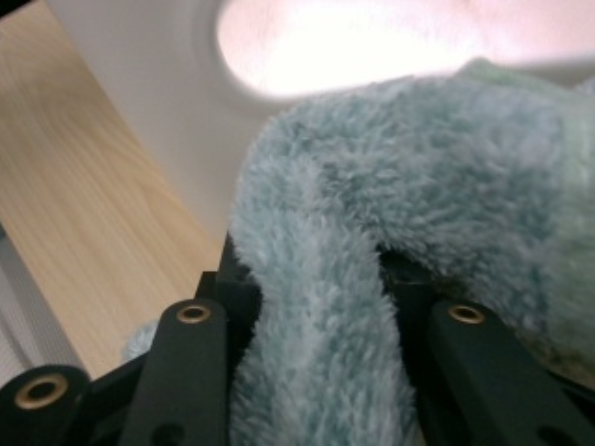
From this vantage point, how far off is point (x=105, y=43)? 29.7 cm.
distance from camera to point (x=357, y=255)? 7.6 cm.
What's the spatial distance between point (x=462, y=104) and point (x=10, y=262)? 27.9 cm.
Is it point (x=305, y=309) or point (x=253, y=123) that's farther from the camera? Point (x=253, y=123).
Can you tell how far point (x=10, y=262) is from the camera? 24.8 cm.
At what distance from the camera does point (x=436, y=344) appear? 7.1 cm.
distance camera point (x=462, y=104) 8.2 cm.
